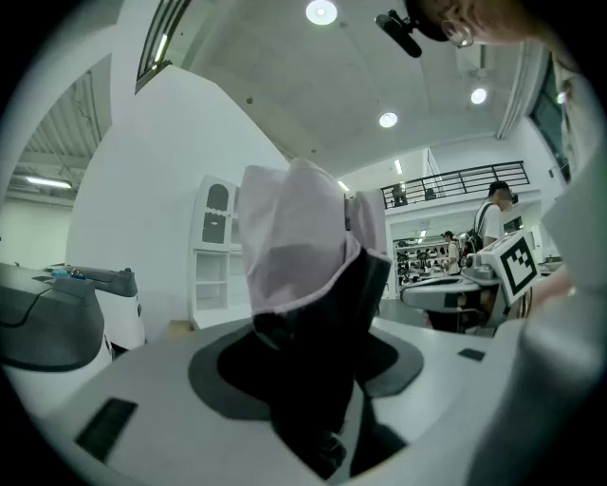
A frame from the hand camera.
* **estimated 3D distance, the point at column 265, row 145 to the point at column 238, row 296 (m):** 2.04
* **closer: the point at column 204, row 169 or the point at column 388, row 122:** point at column 204, row 169
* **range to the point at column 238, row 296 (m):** 1.36
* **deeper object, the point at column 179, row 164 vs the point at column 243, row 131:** point at column 243, row 131
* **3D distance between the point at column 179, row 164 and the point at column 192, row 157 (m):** 0.16
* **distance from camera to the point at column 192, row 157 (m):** 1.08
